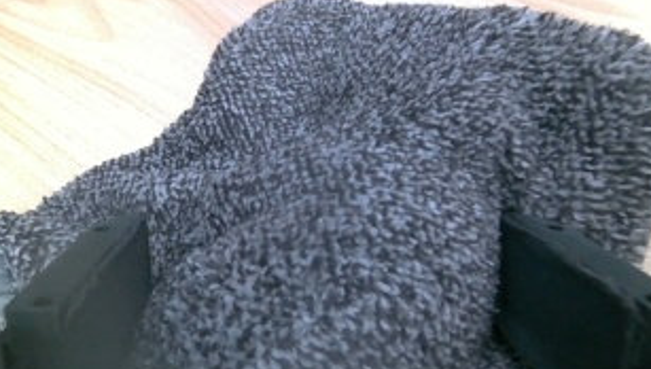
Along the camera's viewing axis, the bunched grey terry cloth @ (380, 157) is 0.083 metres out.
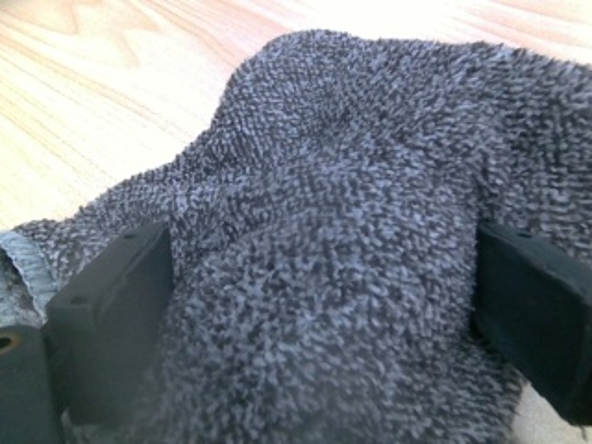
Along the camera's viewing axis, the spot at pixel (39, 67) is 0.163 metres out.
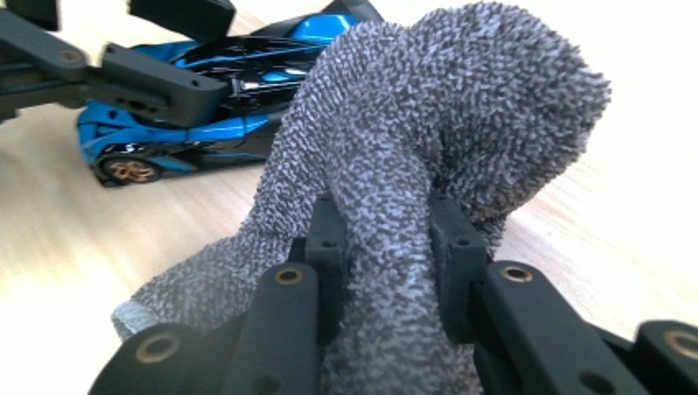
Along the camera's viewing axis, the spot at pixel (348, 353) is 0.063 metres out.
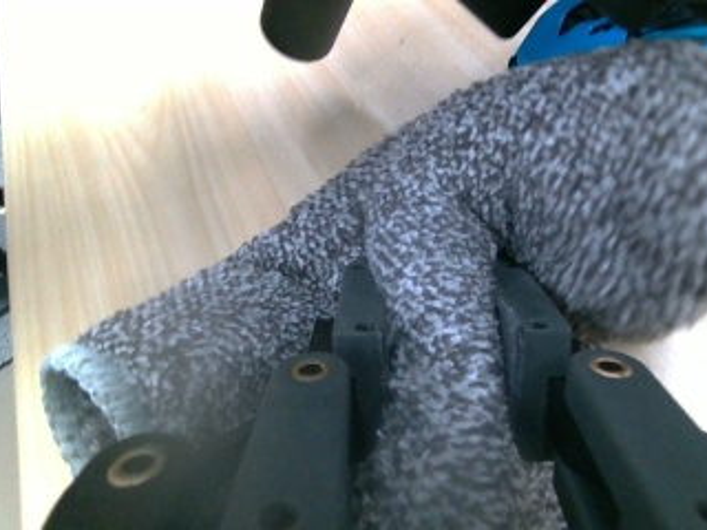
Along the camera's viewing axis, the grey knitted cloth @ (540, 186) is 0.070 metres out.
